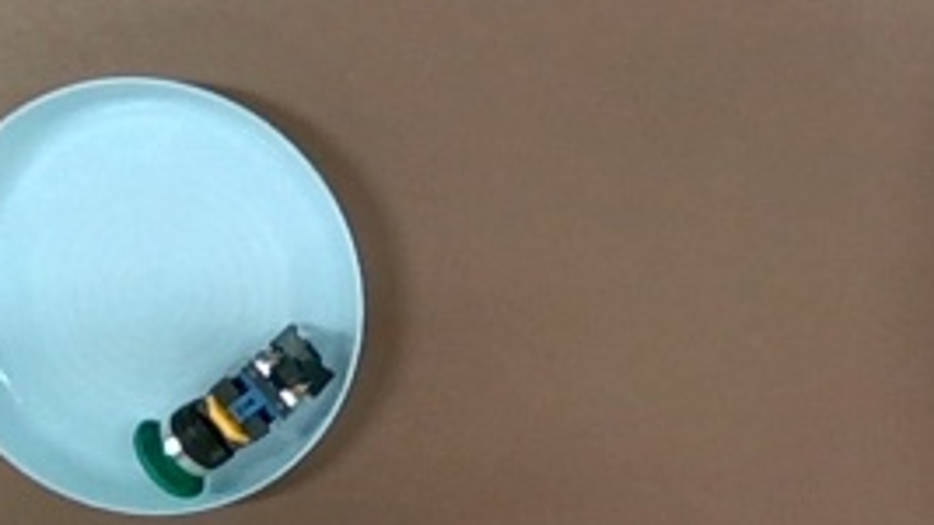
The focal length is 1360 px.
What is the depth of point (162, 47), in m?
0.566
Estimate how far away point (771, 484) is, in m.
0.584
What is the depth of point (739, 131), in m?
0.565
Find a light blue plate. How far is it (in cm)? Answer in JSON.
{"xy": [138, 229], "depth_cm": 57.4}
